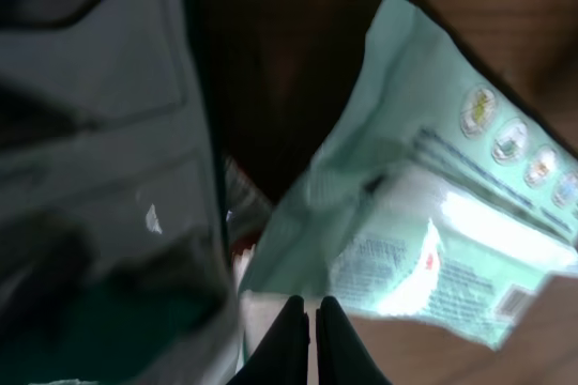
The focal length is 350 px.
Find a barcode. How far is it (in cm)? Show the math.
Location: (518, 297)
Edge pixels: (504, 317), (525, 289)
Size in pixels = sqrt((525 - 504)^2 + (317 - 289)^2) = 35 px
Actual size: about 1.3 cm
Distance = focal length * actual size / size in pixels = 350 * 1.3 / 35 = 13.0 cm
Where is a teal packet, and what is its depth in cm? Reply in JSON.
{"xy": [438, 210], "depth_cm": 9.2}
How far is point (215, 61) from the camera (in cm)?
8.5
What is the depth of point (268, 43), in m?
0.087
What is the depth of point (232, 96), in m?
0.090
